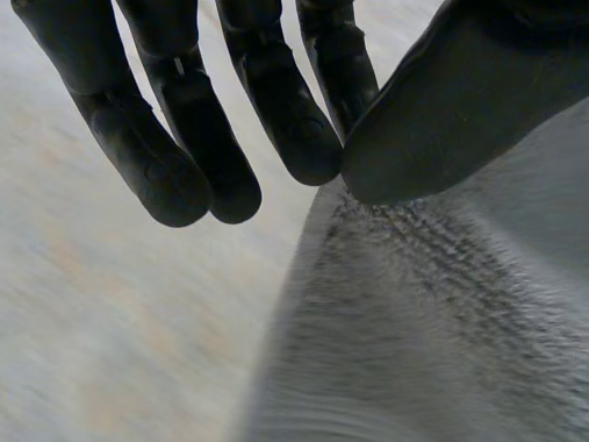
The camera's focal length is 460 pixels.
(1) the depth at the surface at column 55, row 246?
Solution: Looks like 573 millimetres.
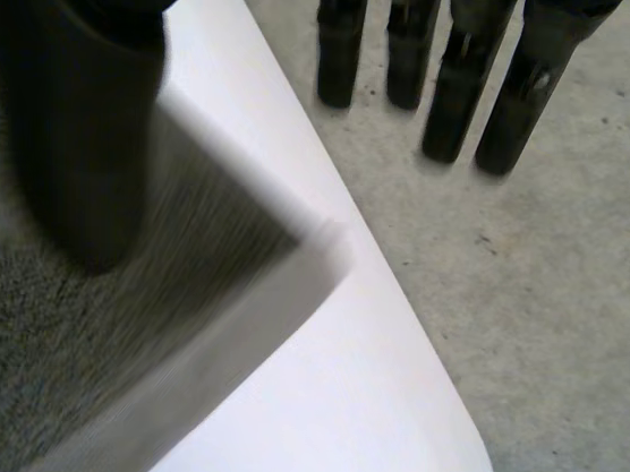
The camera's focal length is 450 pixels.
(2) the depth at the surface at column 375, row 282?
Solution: Looks like 444 millimetres.
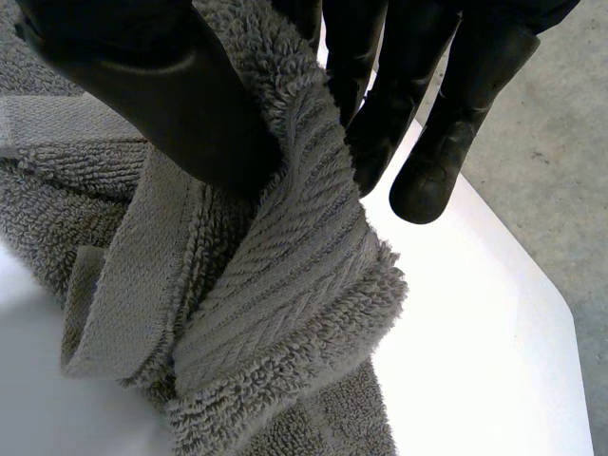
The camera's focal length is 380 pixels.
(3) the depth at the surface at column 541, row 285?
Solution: Looks like 574 millimetres.
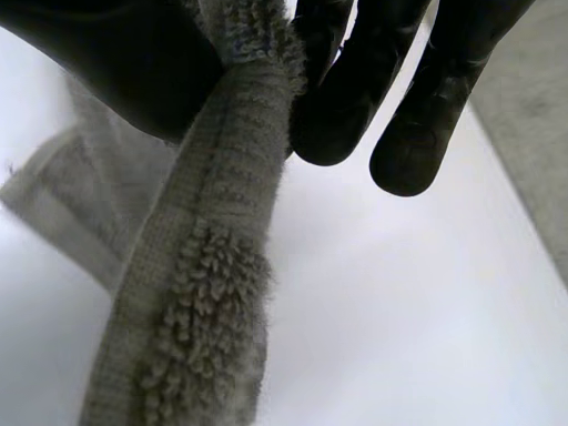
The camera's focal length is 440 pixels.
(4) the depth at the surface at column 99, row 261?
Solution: Looks like 247 millimetres.
